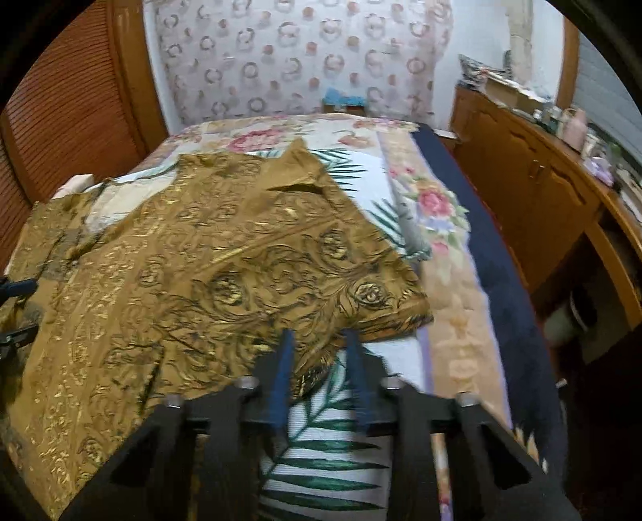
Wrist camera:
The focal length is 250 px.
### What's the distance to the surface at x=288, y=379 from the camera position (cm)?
8.3

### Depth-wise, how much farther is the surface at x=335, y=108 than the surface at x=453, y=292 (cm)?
100.0

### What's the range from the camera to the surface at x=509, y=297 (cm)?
41.2

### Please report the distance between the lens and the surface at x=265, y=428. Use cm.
6.3

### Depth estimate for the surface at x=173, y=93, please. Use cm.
143.4

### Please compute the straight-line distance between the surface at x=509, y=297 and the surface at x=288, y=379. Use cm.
52.2

